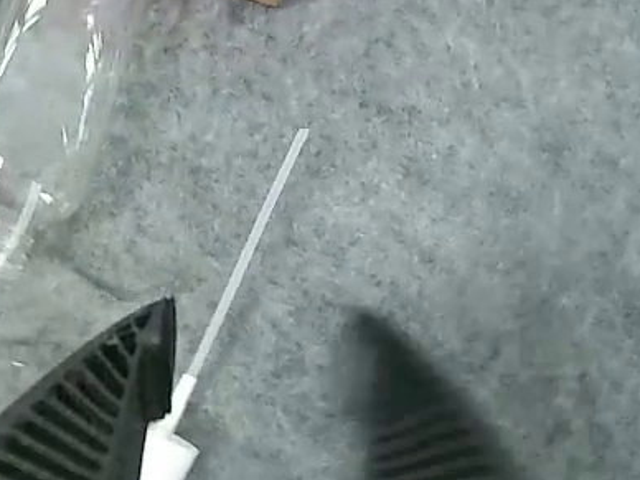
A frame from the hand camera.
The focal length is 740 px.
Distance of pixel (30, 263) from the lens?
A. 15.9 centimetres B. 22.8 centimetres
B
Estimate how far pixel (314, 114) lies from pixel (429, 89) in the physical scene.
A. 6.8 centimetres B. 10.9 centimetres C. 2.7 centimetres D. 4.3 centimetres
D
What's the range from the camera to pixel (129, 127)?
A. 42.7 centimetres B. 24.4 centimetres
B
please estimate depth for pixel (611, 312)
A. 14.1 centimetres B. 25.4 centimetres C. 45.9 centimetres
B
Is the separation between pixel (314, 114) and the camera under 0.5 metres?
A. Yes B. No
A
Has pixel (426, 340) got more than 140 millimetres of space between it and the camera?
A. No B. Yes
B
